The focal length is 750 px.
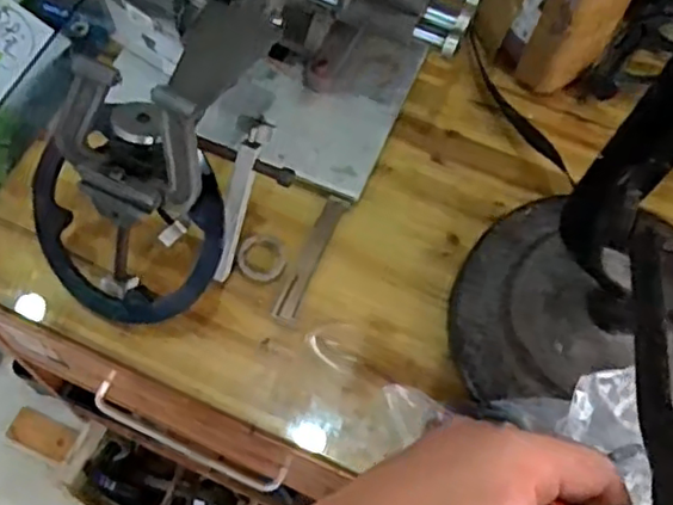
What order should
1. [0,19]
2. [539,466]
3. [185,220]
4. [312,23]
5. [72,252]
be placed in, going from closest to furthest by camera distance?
[539,466]
[185,220]
[72,252]
[312,23]
[0,19]

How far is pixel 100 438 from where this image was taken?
1.185m

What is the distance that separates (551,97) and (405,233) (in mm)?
223

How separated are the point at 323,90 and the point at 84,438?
714 millimetres

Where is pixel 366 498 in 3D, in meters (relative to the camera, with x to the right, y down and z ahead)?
(0.010, 0.085, 0.259)

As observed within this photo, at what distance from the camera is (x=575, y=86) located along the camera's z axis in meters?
0.786

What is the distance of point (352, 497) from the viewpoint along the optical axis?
264 millimetres

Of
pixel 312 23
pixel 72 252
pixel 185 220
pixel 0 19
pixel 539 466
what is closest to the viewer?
pixel 539 466

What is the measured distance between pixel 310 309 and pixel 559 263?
0.218 m

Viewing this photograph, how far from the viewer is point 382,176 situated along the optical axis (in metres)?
0.742

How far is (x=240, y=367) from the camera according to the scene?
65.5cm

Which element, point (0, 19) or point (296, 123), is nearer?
point (296, 123)

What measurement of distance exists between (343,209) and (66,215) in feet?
0.826

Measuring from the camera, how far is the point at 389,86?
0.751 metres

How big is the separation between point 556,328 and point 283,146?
30.0cm

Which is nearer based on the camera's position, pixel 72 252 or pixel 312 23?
pixel 72 252

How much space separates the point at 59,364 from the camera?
77.5 centimetres

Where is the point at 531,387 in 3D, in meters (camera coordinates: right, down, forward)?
(0.157, 0.109, 0.612)

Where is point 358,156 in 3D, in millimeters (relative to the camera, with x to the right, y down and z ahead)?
(21, -93, 732)

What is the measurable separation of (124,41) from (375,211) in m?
0.316

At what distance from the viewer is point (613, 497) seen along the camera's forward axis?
0.276 m

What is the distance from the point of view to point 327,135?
73.5cm

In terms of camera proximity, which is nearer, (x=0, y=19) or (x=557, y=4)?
(x=557, y=4)
